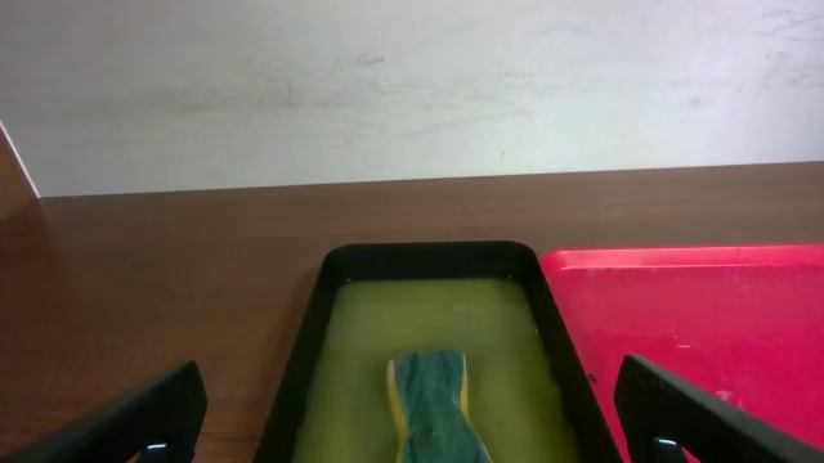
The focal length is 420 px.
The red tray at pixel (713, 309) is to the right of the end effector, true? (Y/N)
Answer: Y
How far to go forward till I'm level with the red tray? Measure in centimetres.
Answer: Along the tool axis, the red tray sits beyond the tool tip by 21.8 centimeters.
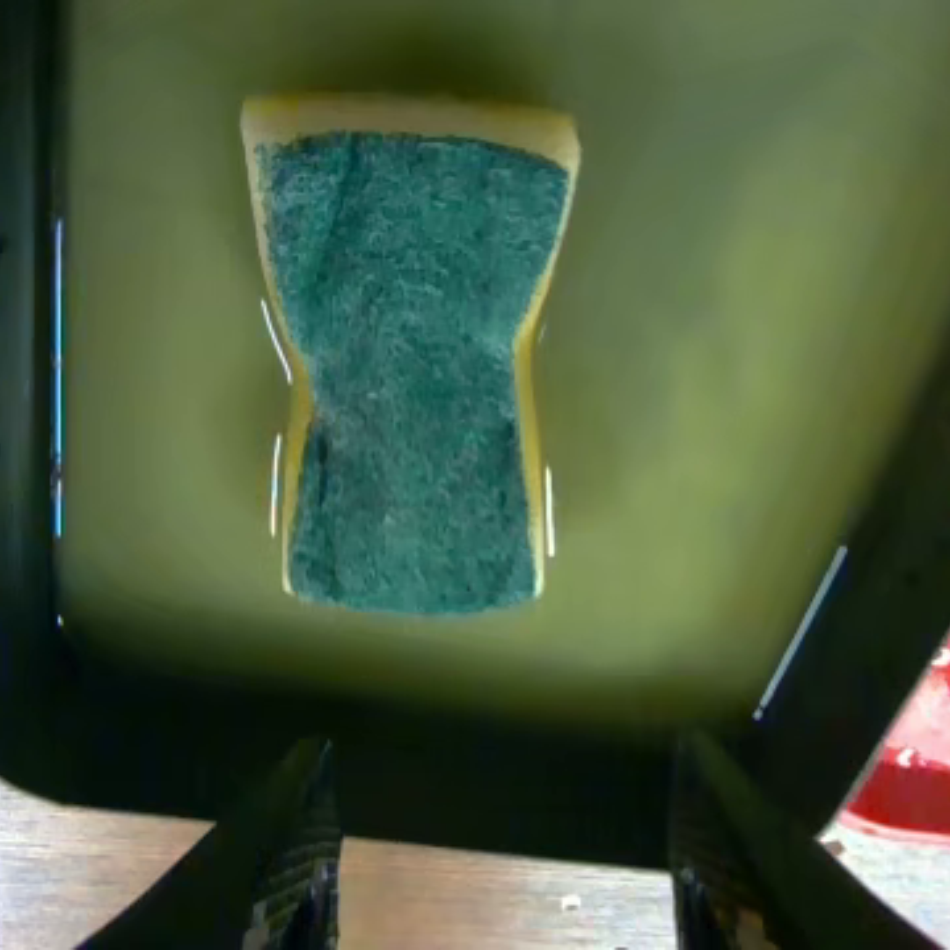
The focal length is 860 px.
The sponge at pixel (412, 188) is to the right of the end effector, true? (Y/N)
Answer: N
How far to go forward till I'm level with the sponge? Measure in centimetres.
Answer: Along the tool axis, the sponge sits beyond the tool tip by 7.1 centimeters.
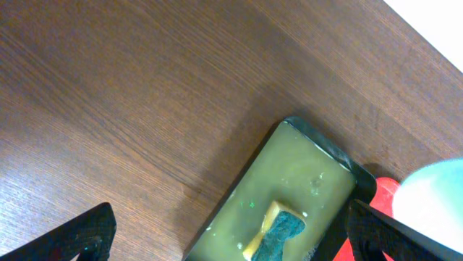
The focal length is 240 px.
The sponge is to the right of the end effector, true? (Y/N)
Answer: Y
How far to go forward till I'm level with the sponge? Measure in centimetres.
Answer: Along the tool axis, the sponge sits beyond the tool tip by 17.0 centimeters.
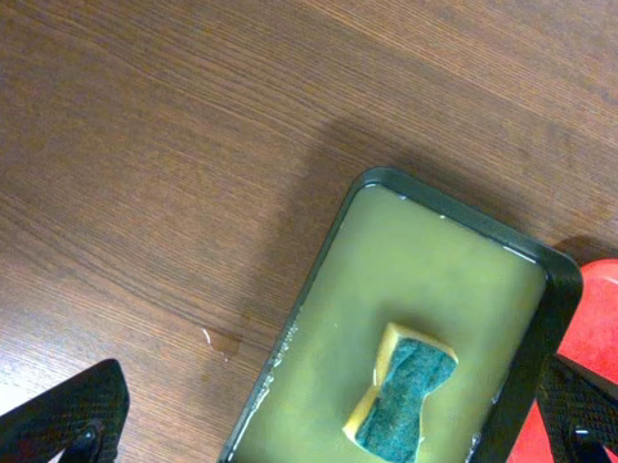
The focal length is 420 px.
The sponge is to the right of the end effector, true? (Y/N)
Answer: Y
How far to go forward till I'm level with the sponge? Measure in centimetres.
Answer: Along the tool axis, the sponge sits beyond the tool tip by 16.0 centimeters.
